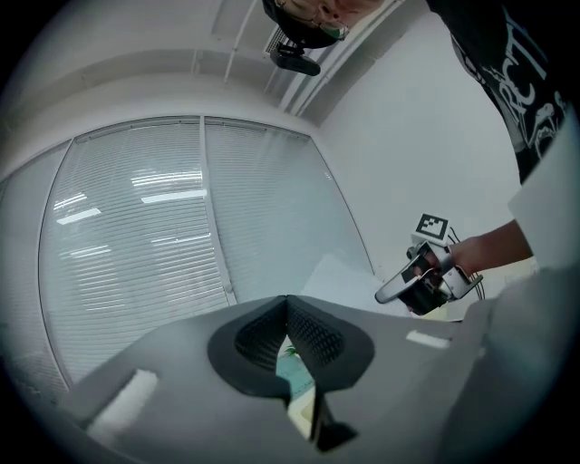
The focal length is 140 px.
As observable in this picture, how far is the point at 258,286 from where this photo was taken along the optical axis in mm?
603

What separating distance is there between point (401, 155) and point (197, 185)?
150.6 cm

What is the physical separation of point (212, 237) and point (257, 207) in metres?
0.291

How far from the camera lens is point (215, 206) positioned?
0.623 metres

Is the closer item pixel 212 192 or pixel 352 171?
pixel 212 192

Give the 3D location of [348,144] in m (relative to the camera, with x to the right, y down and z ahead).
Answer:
(0.617, -0.927, 1.233)

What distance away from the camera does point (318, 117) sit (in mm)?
1450

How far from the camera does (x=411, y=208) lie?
34.57 inches

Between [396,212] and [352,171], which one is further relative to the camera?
[352,171]

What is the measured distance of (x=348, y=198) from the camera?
122.9cm

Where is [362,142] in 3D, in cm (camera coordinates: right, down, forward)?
(72.3, -88.8, 111.8)

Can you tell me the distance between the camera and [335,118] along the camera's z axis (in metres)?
1.288

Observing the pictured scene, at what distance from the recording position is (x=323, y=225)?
945 mm

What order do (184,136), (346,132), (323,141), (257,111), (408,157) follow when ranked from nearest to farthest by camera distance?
(184,136) < (408,157) < (257,111) < (346,132) < (323,141)

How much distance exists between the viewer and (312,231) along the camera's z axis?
87.2 centimetres

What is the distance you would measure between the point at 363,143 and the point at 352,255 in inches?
42.72

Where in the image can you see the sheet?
[341,277]

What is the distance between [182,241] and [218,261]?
181 millimetres
